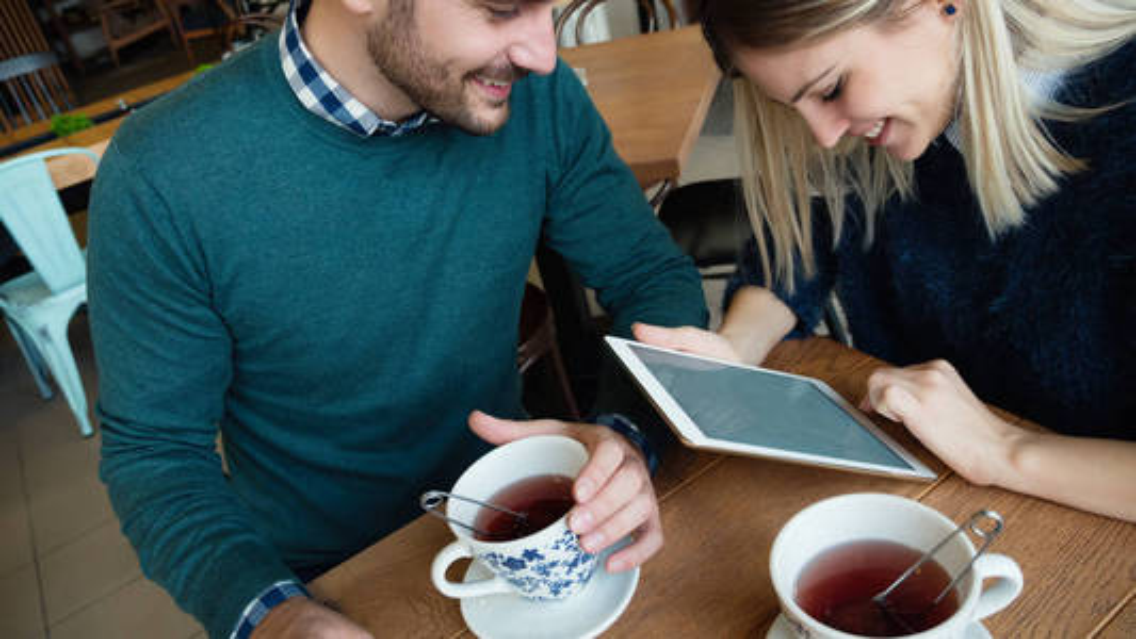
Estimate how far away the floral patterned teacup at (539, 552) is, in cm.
68.1
